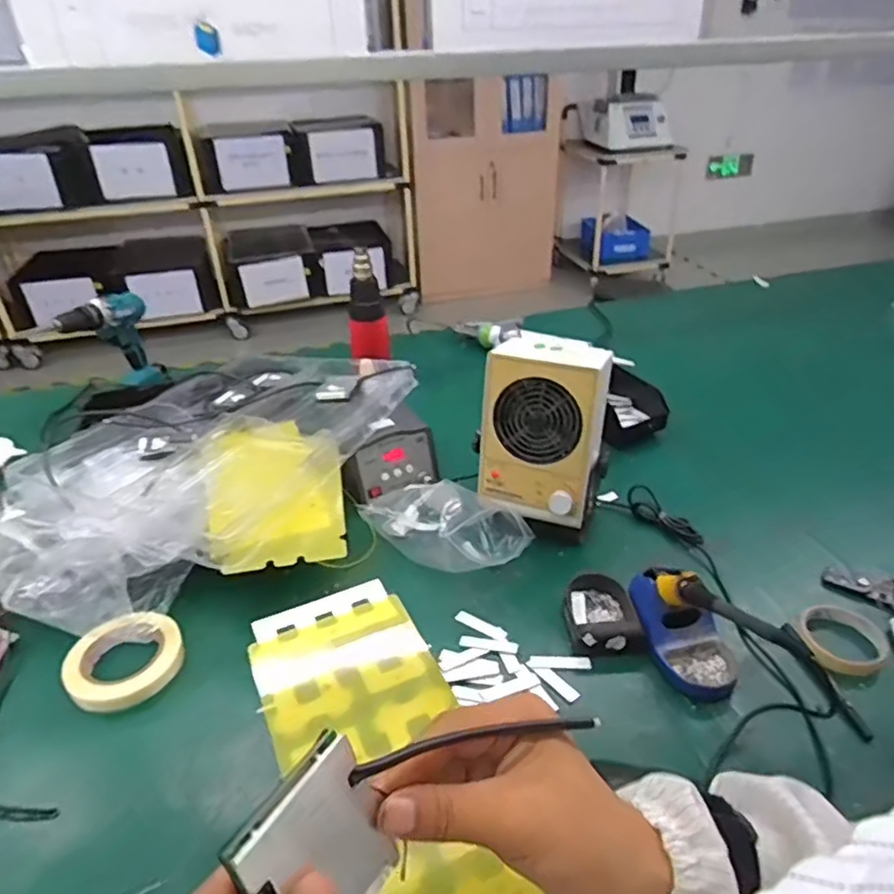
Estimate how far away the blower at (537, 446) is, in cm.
83.1
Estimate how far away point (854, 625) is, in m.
0.690
